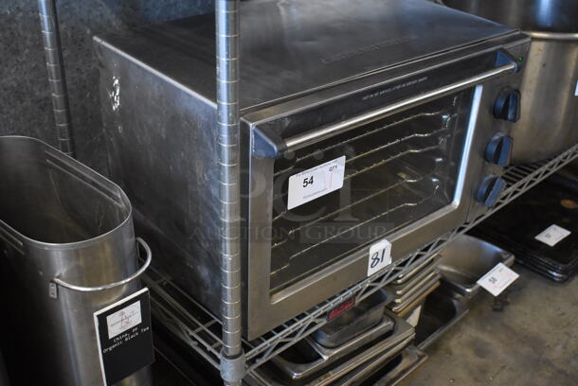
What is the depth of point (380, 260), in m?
1.087
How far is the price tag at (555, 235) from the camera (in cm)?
178.8
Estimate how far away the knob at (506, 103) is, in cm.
112.0
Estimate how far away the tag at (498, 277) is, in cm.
148.6
